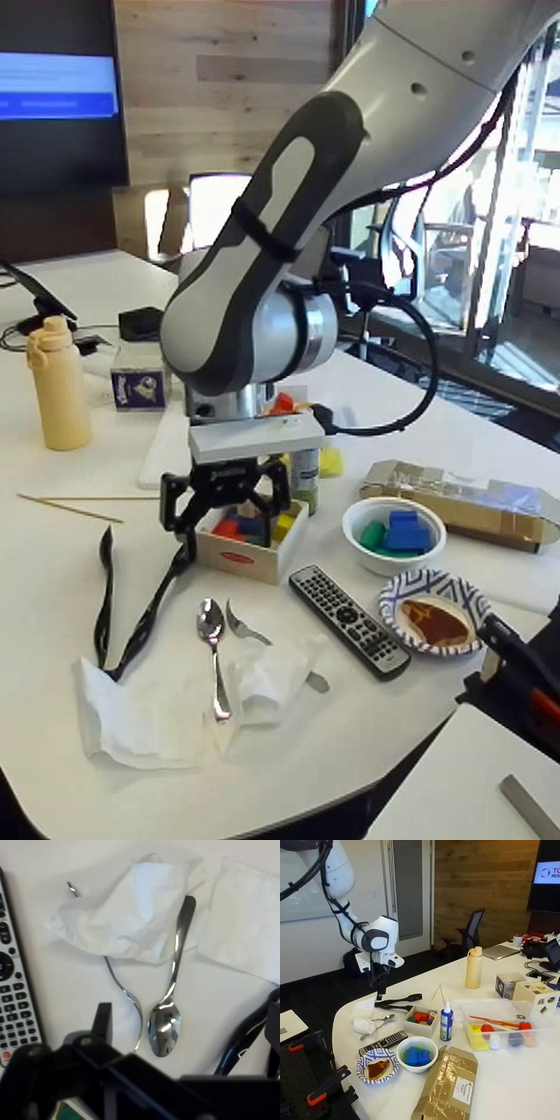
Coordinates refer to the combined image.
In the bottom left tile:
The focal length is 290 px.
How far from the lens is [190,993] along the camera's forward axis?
0.33 meters

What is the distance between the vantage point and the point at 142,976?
320 mm

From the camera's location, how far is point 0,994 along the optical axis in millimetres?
285

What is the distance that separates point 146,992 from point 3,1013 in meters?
0.15

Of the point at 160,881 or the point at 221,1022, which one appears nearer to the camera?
the point at 160,881

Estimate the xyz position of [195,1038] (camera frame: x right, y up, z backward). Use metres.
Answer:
(0.065, -0.069, -0.335)

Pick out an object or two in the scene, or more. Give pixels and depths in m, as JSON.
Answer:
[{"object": "table", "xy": [70, 996], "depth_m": 0.315}]

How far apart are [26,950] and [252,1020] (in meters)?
0.26

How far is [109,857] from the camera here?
30.2 cm

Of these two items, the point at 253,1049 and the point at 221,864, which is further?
the point at 253,1049

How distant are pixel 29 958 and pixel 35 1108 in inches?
9.75

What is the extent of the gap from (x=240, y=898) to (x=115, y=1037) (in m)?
0.21

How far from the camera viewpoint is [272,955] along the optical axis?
1.093 feet

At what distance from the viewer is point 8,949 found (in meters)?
0.28

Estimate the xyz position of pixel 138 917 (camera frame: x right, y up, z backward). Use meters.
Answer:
(-0.001, 0.060, -0.278)

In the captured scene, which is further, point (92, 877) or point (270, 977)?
point (270, 977)

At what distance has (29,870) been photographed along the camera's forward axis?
0.967ft

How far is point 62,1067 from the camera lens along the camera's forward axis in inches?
4.33
